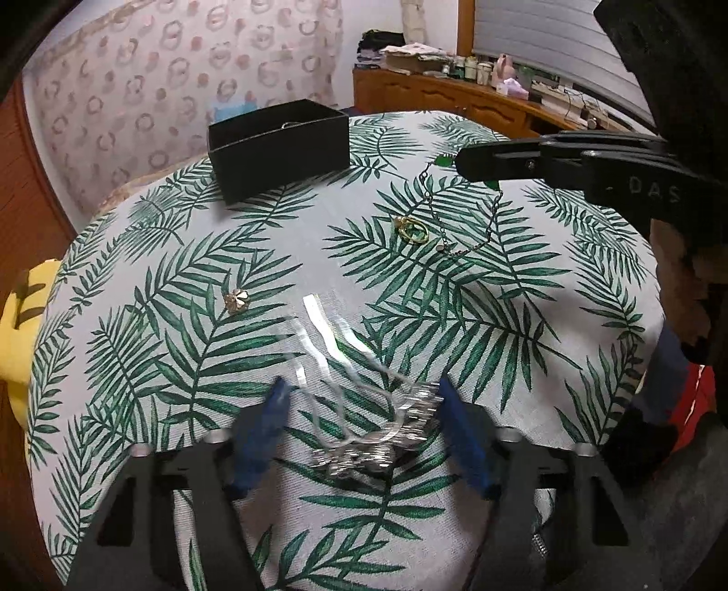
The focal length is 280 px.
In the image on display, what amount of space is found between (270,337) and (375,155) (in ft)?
0.762

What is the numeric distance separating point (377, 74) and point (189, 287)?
2148 millimetres

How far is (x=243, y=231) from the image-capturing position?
0.197 metres

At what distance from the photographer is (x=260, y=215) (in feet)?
0.684

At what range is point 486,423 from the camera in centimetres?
8.5

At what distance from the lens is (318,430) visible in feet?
0.374

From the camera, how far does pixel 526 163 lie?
3.67 inches

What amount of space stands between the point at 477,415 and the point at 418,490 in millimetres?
42

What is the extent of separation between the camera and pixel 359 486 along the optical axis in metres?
0.099

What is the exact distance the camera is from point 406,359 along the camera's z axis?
0.134 metres

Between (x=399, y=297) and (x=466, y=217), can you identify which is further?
(x=466, y=217)

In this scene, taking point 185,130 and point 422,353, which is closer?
point 422,353

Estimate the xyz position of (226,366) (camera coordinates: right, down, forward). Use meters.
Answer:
(-0.071, 0.030, 0.131)

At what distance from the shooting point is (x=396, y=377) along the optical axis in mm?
129

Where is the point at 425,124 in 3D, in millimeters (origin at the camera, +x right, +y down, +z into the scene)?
(94, -284, 354)

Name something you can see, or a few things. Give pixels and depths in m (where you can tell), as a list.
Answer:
- gold ring (412, 229)
- gold flower brooch (237, 301): 0.154 m
- black jewelry box (279, 148): 0.204 m
- silver ornament (418, 412): 0.117 m
- wooden dresser (455, 97): 1.143 m
- leaf-print tablecloth (523, 318): 0.147 m

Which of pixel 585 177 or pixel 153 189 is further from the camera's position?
pixel 153 189

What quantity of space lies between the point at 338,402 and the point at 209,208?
0.216 m
